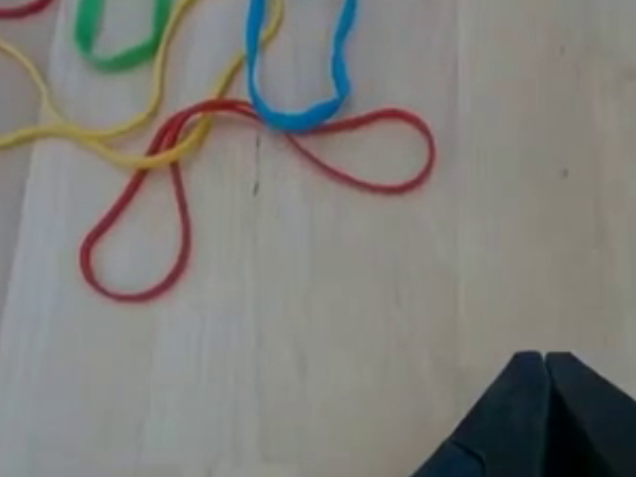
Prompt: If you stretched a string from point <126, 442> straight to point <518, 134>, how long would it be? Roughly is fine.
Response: Around 15 cm.

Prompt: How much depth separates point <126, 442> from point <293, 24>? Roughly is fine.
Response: Around 4 cm.

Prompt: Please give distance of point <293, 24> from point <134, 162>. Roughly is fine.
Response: Around 7 cm.

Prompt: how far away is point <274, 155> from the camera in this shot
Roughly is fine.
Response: Around 23 cm.

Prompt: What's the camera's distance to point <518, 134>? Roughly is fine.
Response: Around 22 cm.

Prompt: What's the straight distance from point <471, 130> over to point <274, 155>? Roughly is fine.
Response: Around 7 cm.

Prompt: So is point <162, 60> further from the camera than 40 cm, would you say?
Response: No.

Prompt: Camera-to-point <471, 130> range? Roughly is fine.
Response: Around 23 cm.

